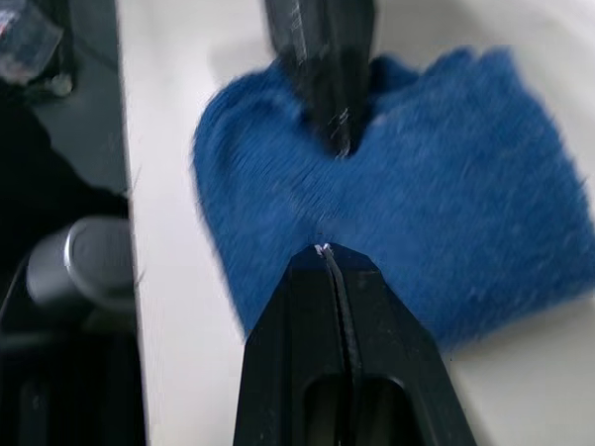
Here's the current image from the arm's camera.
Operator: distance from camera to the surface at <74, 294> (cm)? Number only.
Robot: 30
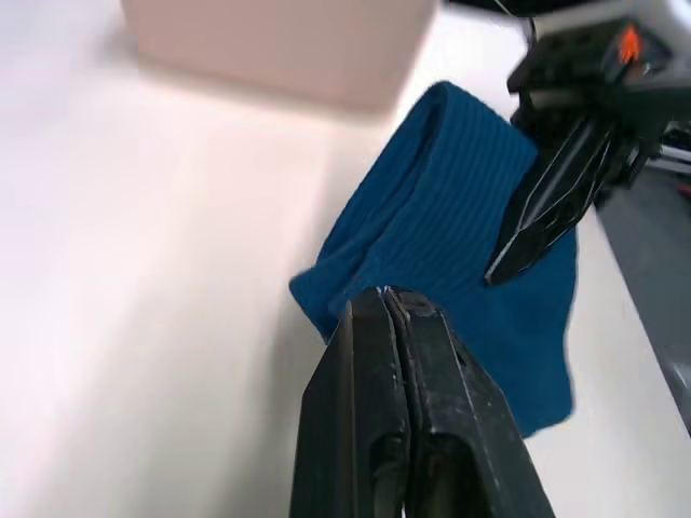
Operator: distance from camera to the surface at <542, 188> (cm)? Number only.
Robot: 14
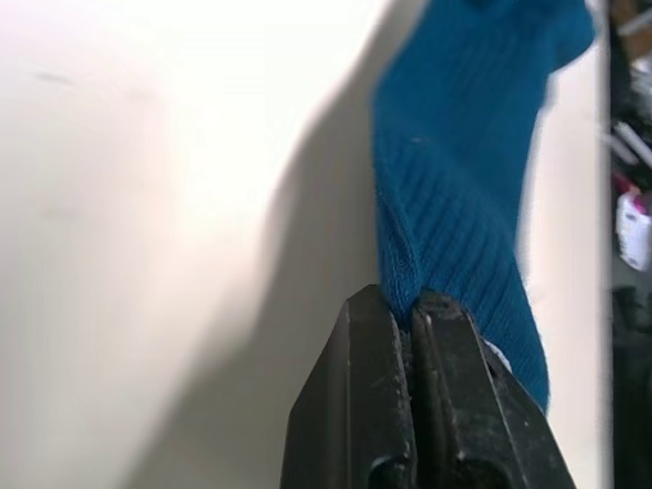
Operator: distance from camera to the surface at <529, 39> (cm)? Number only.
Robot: 17
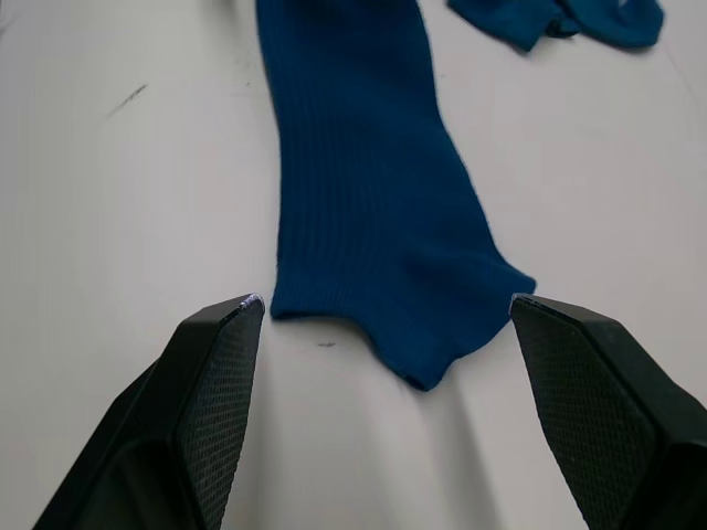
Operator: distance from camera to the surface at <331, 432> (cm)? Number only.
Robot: 13
